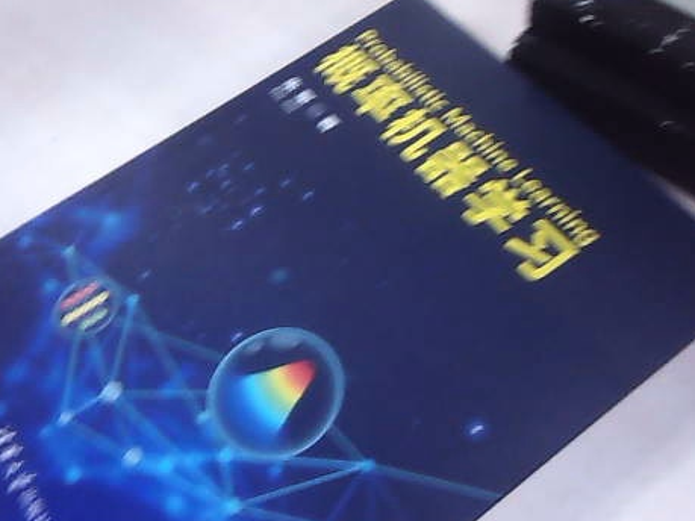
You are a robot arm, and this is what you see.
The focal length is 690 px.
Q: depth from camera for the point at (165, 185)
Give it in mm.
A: 291 mm
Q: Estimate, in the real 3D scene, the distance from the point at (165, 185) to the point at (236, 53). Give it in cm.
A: 9.5 cm
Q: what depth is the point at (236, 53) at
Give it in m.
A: 0.350 m
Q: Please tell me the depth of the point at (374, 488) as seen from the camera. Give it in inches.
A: 8.7 in
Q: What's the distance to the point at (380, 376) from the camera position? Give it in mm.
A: 239 mm
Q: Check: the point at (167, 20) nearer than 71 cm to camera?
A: yes
